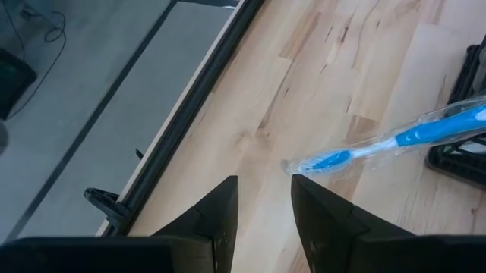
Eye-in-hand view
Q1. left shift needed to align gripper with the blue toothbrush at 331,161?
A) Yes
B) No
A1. B

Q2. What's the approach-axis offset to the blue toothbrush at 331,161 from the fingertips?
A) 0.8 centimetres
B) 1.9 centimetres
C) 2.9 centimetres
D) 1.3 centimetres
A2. C

